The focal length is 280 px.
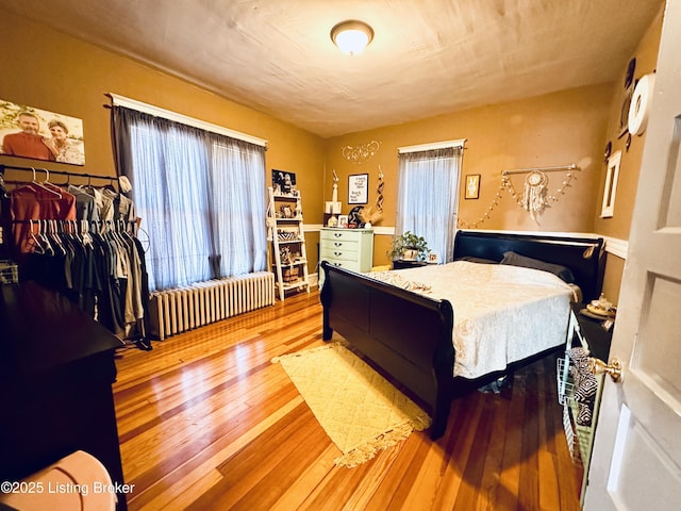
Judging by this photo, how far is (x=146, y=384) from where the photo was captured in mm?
2092

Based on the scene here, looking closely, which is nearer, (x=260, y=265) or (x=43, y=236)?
(x=43, y=236)

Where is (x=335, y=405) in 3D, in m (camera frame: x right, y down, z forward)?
(-0.03, 1.03, 1.92)

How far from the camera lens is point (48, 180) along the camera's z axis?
2.23 metres

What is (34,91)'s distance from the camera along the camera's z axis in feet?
7.01

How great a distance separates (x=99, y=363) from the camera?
826 mm

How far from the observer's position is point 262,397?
198 centimetres

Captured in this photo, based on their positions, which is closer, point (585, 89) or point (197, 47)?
point (197, 47)

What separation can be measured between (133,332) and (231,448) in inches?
75.1

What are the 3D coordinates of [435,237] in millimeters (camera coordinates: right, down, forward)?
(1374, -253, 3990)

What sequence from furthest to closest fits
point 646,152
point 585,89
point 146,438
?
point 585,89 > point 146,438 > point 646,152

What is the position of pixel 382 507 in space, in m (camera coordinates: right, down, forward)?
(0.19, 1.13, 1.25)

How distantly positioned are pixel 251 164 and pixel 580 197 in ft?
12.9

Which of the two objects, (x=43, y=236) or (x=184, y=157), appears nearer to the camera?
(x=43, y=236)

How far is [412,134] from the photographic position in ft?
13.4

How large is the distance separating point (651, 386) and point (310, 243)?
4.55 m

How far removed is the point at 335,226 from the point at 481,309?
3.32 metres

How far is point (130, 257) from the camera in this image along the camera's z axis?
244 cm

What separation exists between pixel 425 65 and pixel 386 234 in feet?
7.87

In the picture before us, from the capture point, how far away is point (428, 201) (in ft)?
13.1

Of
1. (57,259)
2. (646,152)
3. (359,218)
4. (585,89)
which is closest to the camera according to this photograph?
(646,152)

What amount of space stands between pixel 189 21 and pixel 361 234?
3.02m

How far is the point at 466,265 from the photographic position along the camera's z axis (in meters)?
3.18
